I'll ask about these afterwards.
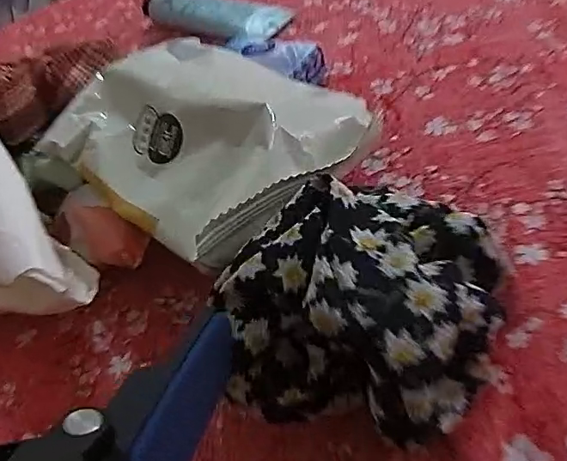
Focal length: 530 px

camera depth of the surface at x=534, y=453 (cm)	11.6
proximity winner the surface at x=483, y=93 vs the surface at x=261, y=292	surface at x=261, y=292
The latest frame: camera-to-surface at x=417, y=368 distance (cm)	10.3
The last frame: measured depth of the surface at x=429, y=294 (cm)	10.8
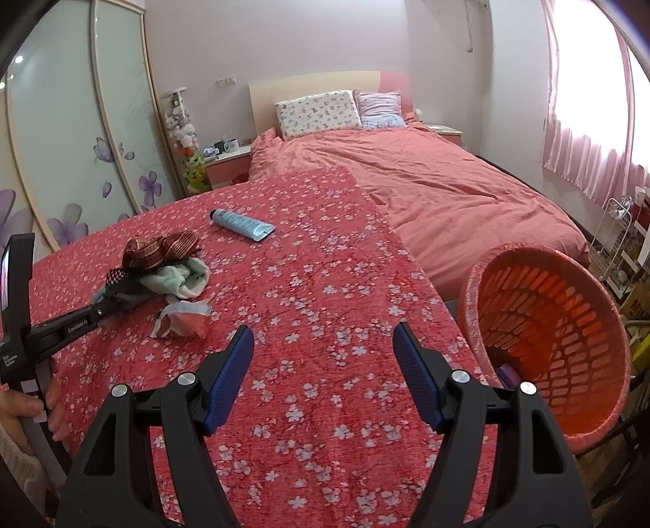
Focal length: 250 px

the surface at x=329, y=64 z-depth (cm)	165.8
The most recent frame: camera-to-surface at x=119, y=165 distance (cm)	110.5
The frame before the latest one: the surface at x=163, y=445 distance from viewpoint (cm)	8.3
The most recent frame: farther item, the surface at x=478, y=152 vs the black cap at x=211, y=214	surface at x=478, y=152
